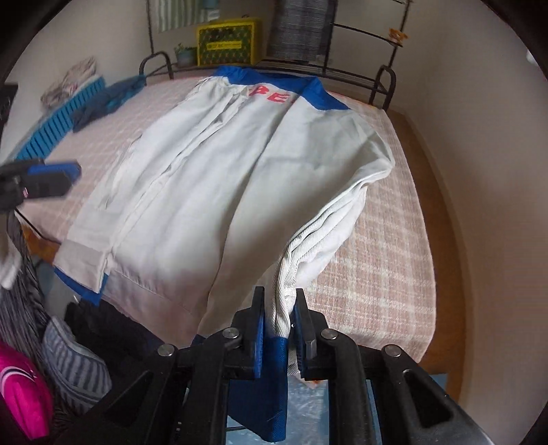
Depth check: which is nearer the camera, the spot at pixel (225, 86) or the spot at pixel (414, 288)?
The spot at pixel (414, 288).

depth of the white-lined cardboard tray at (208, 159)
Not visible.

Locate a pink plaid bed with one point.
(387, 246)

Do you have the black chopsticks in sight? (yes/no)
No.

